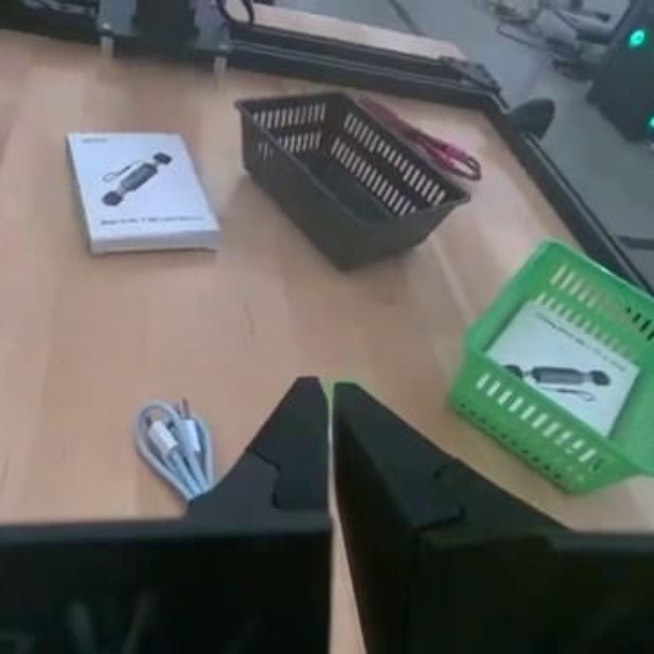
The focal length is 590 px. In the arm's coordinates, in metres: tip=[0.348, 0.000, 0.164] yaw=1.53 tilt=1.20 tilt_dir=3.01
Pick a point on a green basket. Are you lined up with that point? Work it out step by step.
Green basket: at (582, 456)
Going straight down, the gripper lands: below the picture
Error right in the picture: about 0.188 m
Error up in the picture: about 0.117 m
Picture right, in the arm's axes = (cos(yaw), sin(yaw)) = (cos(1.53), sin(1.53)) = (0.041, 0.999)
Picture up, in the arm's axes = (-sin(yaw), cos(yaw)) = (-0.999, 0.041)
Move = error right * picture right + error up * picture up = 0.188 * (0.041, 0.999) + 0.117 * (-0.999, 0.041) = (-0.109, 0.193) m
Target = tip + move = (0.348, 0.000) + (-0.109, 0.193) = (0.239, 0.193) m
Length of the move = sqrt((-0.109)^2 + 0.193^2) = 0.222 m
Lined up (within 0.02 m)? 0.222 >= 0.02, so no
